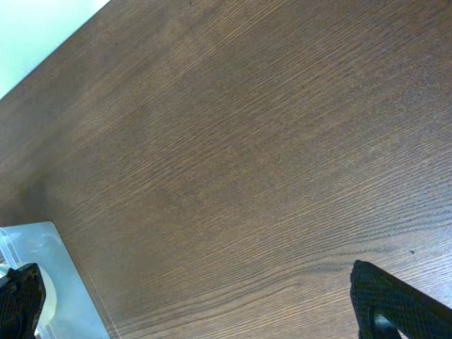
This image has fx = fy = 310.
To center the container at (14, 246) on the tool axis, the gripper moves 0.212 m to the left and 0.165 m down.
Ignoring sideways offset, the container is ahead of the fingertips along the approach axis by 0.218 m.
